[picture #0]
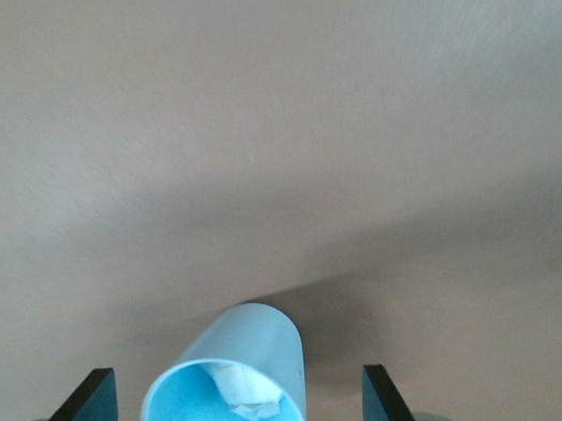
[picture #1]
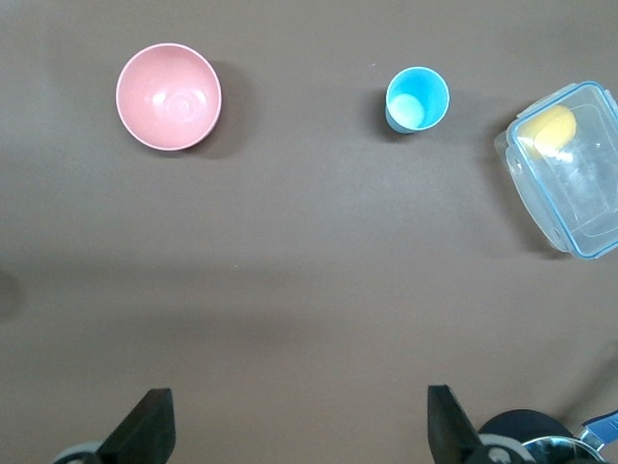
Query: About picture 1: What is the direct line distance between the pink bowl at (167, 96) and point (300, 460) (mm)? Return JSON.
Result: {"value_mm": 547}
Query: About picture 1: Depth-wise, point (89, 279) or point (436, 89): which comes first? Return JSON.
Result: {"value": "point (436, 89)"}
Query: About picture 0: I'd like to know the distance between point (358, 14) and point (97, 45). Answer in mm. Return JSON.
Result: {"value_mm": 145}
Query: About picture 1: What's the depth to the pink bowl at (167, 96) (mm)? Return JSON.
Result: {"value_mm": 589}
